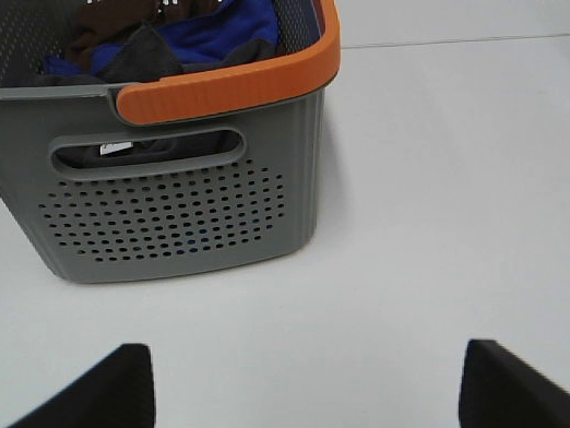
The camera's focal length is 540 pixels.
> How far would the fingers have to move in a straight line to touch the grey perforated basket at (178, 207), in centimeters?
28.7 cm.
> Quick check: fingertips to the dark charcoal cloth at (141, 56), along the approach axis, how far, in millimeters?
400 mm.
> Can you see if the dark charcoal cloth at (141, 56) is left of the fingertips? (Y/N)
Y.
